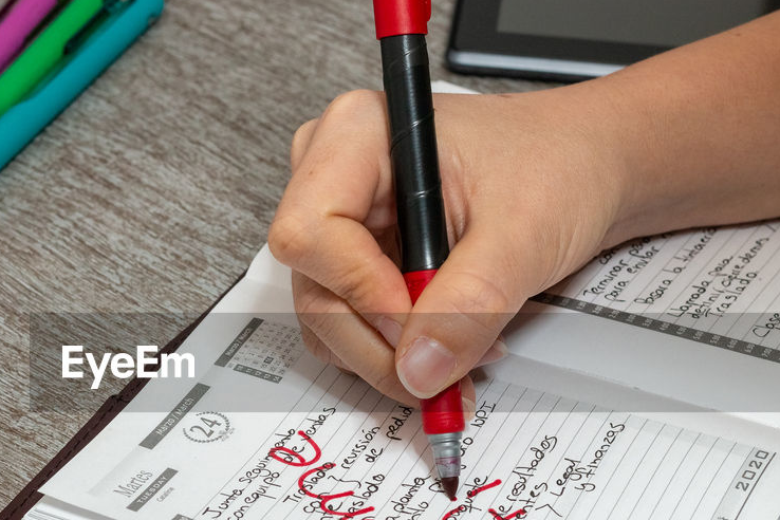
The longest visible dimension of the black pen grip located at (414,152) is fifty-three millimetres.
The black pen grip located at (414,152) is roughly ten millimetres across.
The direct distance between the green pen located at (6,88) and the teal pen located at (49,97) works out to twelve millimetres.
Seen from the camera, the black pen grip located at (414,152) lies at a depth of four hundred thirty-eight millimetres.
